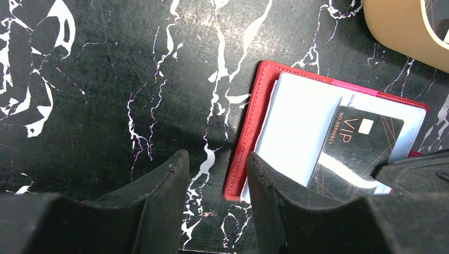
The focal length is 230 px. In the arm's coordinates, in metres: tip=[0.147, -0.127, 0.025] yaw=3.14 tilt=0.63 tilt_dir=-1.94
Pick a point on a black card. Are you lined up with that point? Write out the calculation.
Black card: at (364, 132)
Spot straight below the gripper: (212, 149)
Error right in the picture: about 0.114 m
Error up in the picture: about 0.009 m
Picture right, in the arm's axes = (cos(yaw), sin(yaw)) = (cos(3.14), sin(3.14)) = (-1.000, 0.002)
Picture up, in the arm's axes = (-sin(yaw), cos(yaw)) = (-0.002, -1.000)
Move = error right * picture right + error up * picture up = 0.114 * (-1.000, 0.002) + 0.009 * (-0.002, -1.000) = (-0.114, -0.009) m
Goal = tip + move = (0.147, -0.127) + (-0.114, -0.009) = (0.033, -0.136) m
Distance to move = sqrt((-0.114)^2 + (-0.009)^2) = 0.114 m
Lined up (within 0.02 m)? 0.114 >= 0.02, so no
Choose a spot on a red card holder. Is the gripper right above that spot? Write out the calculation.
Red card holder: at (270, 70)
Spot straight below the gripper: (212, 149)
Error right in the picture: about 0.038 m
Error up in the picture: about 0.054 m
Picture right, in the arm's axes = (cos(yaw), sin(yaw)) = (cos(3.14), sin(3.14)) = (-1.000, 0.002)
Picture up, in the arm's axes = (-sin(yaw), cos(yaw)) = (-0.002, -1.000)
Move = error right * picture right + error up * picture up = 0.038 * (-1.000, 0.002) + 0.054 * (-0.002, -1.000) = (-0.038, -0.054) m
Goal = tip + move = (0.147, -0.127) + (-0.038, -0.054) = (0.109, -0.181) m
Distance to move = sqrt((-0.038)^2 + (-0.054)^2) = 0.066 m
Lined up (within 0.02 m)? 0.066 >= 0.02, so no
